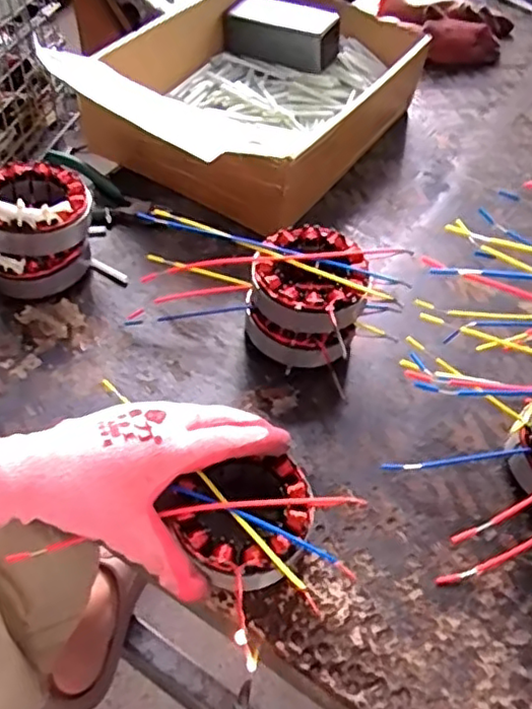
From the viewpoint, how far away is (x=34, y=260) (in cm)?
48.8

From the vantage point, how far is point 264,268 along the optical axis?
0.463 metres

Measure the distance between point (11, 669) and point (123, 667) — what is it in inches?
18.16

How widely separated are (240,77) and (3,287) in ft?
1.302

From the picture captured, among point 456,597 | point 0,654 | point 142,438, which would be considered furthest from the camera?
point 0,654

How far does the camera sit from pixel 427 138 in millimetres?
718

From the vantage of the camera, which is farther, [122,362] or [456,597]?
[122,362]

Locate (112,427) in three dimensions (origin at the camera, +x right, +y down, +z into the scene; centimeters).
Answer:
(-8.7, 4.1, 36.3)

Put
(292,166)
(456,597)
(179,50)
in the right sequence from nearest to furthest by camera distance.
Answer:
(456,597), (292,166), (179,50)

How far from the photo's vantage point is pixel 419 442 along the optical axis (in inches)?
18.43

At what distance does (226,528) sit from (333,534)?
0.078m

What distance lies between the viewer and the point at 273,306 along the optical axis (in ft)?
1.484

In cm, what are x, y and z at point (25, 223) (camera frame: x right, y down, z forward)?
(-17.5, -9.6, 46.0)

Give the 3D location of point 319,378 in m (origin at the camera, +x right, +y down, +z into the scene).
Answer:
(0.041, 0.018, 0.498)

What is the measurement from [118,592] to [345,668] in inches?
16.12

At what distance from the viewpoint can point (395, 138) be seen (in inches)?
28.26

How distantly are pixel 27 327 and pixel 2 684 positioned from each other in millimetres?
254

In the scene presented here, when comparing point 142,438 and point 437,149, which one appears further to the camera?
point 437,149

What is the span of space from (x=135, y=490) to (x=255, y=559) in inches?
3.08

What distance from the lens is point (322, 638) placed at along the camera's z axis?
0.383m

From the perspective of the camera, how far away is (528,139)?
0.727 meters

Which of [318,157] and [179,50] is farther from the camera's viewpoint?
[179,50]

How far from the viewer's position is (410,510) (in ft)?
1.435
